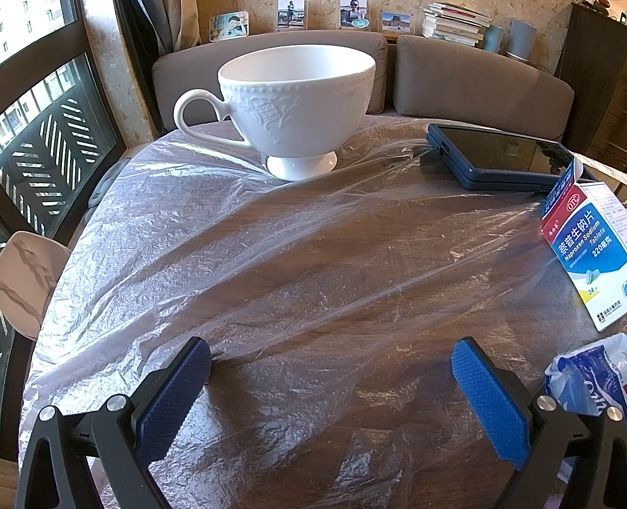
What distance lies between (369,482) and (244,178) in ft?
0.567

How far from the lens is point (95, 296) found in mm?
130

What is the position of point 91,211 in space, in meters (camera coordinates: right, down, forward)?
(-0.844, -0.171, 0.852)

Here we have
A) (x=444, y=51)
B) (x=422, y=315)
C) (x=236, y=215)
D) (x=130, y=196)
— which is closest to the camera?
(x=422, y=315)

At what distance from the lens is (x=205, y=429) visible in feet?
0.295

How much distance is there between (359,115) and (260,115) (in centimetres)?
5.5

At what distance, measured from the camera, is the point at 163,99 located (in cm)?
100.0

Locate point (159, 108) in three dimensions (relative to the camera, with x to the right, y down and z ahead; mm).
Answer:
(-686, -646, 1030)

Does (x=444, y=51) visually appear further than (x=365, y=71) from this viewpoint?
Yes

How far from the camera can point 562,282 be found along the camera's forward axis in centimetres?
11.8

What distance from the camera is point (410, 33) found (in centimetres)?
93.6

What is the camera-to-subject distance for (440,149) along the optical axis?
0.178m

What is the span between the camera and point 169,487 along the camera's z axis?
0.074m

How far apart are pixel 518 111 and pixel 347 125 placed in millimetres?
1265

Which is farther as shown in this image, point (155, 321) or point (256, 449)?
point (155, 321)

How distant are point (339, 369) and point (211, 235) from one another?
9.4 cm

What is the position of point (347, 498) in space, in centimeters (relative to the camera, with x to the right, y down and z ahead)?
(1.0, 8.4, 7.3)

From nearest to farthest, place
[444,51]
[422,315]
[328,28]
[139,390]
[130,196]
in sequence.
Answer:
1. [139,390]
2. [422,315]
3. [130,196]
4. [444,51]
5. [328,28]

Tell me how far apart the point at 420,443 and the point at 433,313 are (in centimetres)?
5.5

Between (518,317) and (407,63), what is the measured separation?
1.053 metres

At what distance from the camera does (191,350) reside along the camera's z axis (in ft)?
0.307

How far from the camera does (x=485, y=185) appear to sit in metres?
0.158

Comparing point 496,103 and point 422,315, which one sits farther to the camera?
point 496,103
